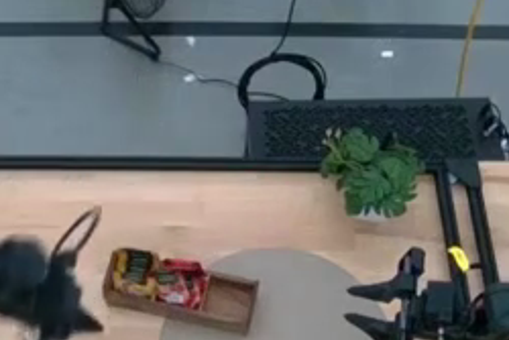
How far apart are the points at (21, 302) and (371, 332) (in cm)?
46.5
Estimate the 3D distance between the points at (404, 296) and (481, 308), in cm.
10.0
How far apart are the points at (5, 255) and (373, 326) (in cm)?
47.3
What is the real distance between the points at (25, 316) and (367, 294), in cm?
46.0
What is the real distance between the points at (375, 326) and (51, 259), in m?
0.460
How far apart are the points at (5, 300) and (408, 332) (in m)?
0.524
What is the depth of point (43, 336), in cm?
88.4
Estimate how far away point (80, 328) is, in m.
0.916
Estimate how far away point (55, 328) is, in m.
0.878
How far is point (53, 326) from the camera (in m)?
0.879
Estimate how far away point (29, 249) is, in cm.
79.9
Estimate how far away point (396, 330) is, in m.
0.828
